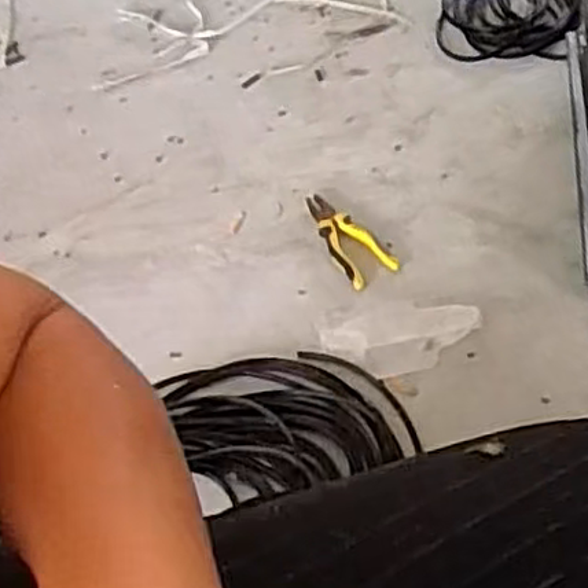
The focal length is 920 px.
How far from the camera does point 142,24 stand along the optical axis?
5.271ft

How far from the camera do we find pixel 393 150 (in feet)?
4.55

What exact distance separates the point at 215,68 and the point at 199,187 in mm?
256

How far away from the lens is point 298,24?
161.9 cm

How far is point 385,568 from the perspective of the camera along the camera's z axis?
47.1 centimetres

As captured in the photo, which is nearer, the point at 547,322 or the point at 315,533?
the point at 315,533

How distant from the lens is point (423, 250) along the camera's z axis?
129.9 centimetres

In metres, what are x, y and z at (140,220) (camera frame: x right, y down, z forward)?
(-0.225, -0.109, 1.366)

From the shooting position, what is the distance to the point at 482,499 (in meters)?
0.48

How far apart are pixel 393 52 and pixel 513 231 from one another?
0.42m

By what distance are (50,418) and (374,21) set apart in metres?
1.39

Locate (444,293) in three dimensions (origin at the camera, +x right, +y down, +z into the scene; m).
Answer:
(0.200, -0.001, 1.216)

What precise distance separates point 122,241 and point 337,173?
333mm

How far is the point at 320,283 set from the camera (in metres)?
1.24

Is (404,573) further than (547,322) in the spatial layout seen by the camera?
No

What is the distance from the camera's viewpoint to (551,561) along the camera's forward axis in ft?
1.54

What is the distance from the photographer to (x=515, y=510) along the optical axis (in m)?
0.47

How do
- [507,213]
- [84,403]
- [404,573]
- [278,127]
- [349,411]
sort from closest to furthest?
[84,403] → [404,573] → [349,411] → [507,213] → [278,127]

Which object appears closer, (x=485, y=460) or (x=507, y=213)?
(x=485, y=460)

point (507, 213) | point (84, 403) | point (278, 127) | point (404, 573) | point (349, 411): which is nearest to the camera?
point (84, 403)

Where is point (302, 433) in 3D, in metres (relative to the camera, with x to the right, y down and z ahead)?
(0.011, 0.166, 1.113)

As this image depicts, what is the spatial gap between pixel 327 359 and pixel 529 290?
0.29 m

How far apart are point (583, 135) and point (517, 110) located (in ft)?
0.56
